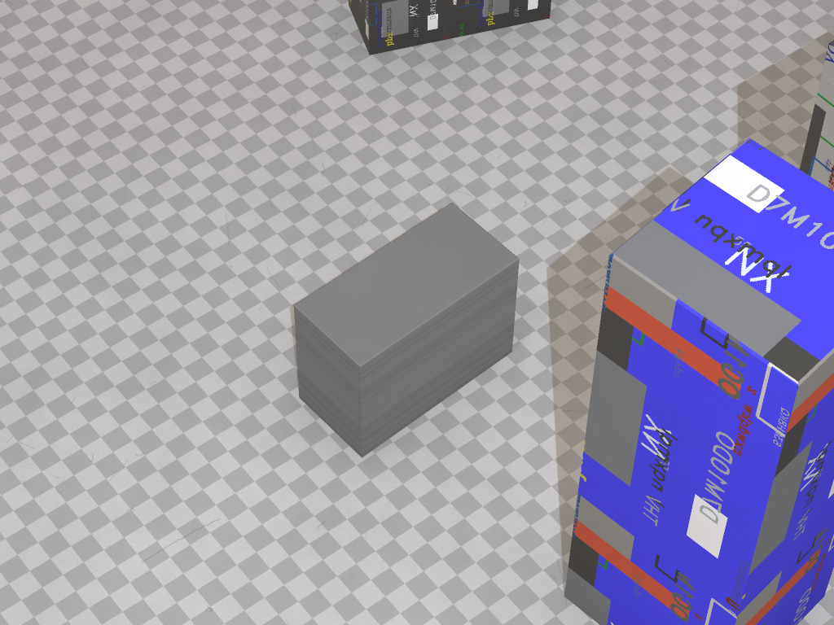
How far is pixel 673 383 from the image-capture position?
63.4 centimetres

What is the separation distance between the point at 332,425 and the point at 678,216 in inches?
9.45

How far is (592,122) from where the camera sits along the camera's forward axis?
0.939 metres

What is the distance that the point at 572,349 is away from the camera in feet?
2.801

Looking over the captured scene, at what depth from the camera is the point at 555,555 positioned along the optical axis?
789 mm

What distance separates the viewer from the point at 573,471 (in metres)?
0.814

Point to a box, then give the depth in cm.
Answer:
[713, 408], 62.6 cm

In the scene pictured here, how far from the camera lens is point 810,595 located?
2.487 feet

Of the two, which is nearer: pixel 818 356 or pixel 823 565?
pixel 818 356

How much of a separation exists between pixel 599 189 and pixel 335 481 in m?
0.199

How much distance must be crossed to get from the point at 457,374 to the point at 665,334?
21.8 centimetres

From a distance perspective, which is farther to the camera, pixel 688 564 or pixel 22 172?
pixel 22 172

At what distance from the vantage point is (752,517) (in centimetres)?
64.6

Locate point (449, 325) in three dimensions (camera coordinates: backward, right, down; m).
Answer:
(-0.798, 0.013, 0.005)

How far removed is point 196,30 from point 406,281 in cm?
24.3

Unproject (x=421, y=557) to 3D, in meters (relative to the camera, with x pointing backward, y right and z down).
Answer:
(-0.787, 0.002, 0.097)

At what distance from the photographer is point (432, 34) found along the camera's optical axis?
967 millimetres

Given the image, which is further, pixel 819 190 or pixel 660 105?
pixel 660 105
